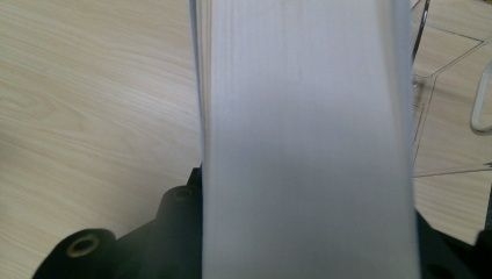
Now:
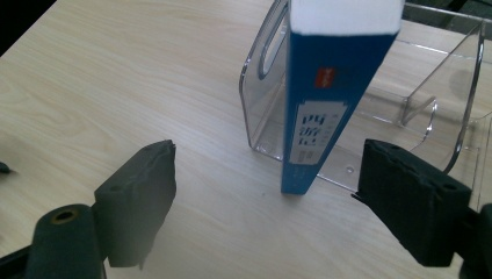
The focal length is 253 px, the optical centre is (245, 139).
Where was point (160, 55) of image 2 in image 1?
[121, 24]
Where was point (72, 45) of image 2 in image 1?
[18, 17]
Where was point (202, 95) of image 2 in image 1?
[171, 66]
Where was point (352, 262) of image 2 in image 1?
hidden
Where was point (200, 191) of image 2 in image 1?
[181, 160]
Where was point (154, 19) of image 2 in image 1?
out of view
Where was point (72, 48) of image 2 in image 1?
[18, 20]
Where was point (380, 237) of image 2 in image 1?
hidden
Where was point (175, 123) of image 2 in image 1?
[148, 97]
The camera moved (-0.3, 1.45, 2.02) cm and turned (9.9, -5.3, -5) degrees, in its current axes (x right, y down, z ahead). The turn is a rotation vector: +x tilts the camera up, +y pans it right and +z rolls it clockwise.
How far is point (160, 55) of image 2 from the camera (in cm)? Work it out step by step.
In image 1: (121, 24)
Lens distortion: small
Without the rotation = (121, 24) rotated by (-9.9, 5.3, 5) degrees = (163, 68)
Parallax in y = 68 - 55 = 13 px
Pixels from centre = 68 - 139 = -71 px
Depth = (focal length * move down - pixels from centre * move ahead) / parallax = (253 * 1.45 - (-71) * 2.02) / 13 = (366.85 - (-143.42)) / 13 = 510.27 / 13 = 39.3 cm
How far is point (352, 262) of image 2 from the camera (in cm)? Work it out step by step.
In image 1: hidden, so can't triangulate
Estimated depth ~ 25.8 cm
